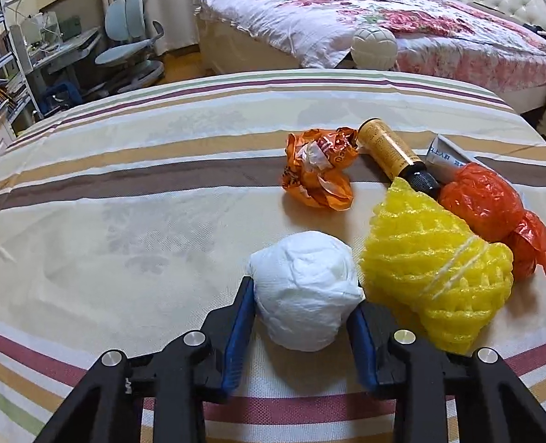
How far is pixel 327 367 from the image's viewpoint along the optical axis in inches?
4.24

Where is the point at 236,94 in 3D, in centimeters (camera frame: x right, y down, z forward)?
(-3.9, -12.8, 26.8)

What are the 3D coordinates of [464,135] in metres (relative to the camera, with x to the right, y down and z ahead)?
(0.169, -0.076, 0.203)

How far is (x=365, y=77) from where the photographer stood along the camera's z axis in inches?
10.99

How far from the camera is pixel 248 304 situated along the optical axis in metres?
0.099

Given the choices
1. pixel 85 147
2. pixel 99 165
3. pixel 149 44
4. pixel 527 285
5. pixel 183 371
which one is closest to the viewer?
pixel 183 371

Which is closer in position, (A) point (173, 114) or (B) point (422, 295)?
(B) point (422, 295)

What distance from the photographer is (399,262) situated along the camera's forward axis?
0.317 ft

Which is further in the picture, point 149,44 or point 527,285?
point 149,44

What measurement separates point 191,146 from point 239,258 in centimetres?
11.5

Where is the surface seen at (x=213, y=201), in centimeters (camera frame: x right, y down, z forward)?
(-3.7, -1.3, 17.4)

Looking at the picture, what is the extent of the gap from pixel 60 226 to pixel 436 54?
777 mm

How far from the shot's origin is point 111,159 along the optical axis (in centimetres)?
21.8

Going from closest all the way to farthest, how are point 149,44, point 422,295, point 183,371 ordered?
point 183,371 < point 422,295 < point 149,44

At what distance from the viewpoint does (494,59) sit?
0.603 meters

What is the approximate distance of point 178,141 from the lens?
0.728ft

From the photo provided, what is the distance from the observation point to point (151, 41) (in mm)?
1703

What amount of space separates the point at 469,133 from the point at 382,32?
335mm

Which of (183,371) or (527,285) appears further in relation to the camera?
(527,285)

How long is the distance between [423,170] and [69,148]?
1.087ft

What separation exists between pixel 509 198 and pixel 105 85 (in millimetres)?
2651

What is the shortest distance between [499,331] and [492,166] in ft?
0.462

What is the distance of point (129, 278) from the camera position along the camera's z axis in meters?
0.143
